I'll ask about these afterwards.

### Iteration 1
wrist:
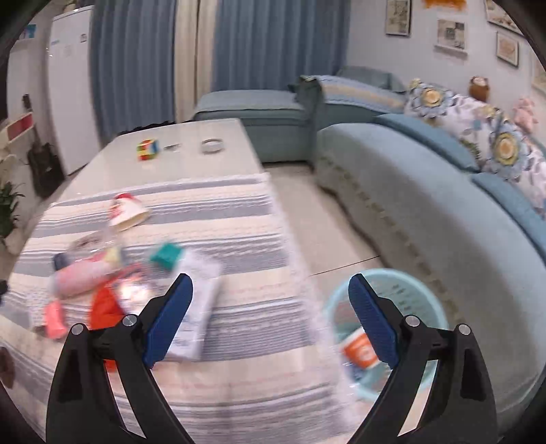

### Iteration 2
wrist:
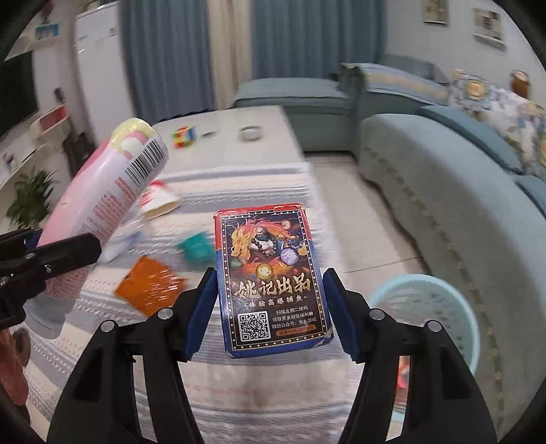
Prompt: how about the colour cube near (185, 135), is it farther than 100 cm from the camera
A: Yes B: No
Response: B

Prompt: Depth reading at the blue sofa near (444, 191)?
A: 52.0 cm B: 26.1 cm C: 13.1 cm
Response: A

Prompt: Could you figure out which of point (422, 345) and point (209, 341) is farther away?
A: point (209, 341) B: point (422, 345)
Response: A

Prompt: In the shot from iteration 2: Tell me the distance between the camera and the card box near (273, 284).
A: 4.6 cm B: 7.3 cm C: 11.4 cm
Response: C

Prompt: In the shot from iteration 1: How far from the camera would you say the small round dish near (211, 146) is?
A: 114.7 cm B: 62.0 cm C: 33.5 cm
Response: B

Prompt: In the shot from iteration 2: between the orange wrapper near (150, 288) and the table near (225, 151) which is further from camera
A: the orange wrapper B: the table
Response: B

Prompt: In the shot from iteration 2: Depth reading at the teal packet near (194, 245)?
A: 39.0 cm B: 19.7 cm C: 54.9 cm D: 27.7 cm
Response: D

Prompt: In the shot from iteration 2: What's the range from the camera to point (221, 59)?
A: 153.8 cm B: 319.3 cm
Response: A

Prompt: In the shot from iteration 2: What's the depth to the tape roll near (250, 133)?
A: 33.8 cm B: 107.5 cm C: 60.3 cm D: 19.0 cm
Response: C

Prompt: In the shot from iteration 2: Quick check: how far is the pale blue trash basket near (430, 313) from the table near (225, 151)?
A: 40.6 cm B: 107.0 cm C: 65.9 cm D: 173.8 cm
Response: C

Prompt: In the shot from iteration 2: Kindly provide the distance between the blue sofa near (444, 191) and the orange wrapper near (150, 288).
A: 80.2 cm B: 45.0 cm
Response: A

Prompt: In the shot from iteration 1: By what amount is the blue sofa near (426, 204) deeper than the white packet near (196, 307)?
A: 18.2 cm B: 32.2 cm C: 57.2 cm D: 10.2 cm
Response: B

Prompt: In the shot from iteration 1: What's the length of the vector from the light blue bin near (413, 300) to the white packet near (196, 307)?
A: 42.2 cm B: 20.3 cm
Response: A

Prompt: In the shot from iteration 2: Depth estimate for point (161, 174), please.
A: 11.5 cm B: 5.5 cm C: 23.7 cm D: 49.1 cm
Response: D

